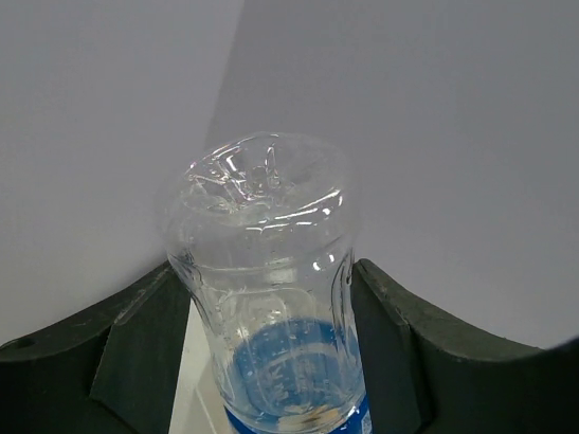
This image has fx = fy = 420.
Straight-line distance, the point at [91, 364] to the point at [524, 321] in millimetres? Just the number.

659

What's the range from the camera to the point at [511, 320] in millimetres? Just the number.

606

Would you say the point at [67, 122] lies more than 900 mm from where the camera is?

no

